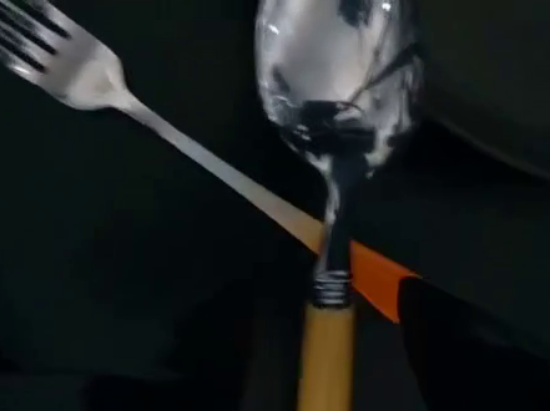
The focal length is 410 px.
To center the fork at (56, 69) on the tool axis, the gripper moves 8 cm to the left and 6 cm up.
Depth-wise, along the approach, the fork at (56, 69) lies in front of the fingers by 4 cm.
